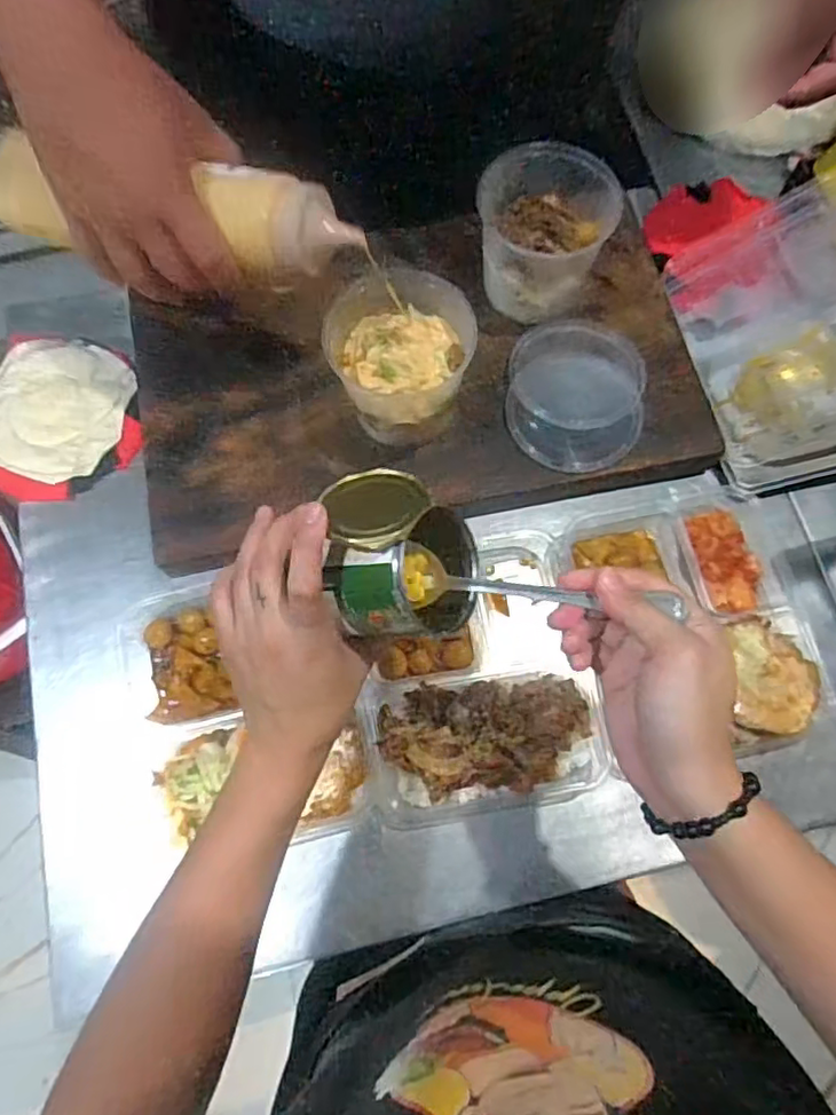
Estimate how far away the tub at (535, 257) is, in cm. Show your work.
Edges: (537, 141), (537, 324)
Actual size ≈ 16.2 cm
Size in pixels = 324 − 141 = 183 px
Focal length ≈ 680 px
Depth = focal length × actual size ÷ size in pixels = 680 × 16.2 ÷ 183 = 60.2 cm
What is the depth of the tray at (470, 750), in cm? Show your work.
Edges: (368, 758), (601, 728)
Actual size ≈ 18.7 cm
Size in pixels = √((601 − 368)² + (758 − 728)²) = 235 px
Depth = focal length × actual size ÷ size in pixels = 680 × 18.7 ÷ 235 = 54.1 cm
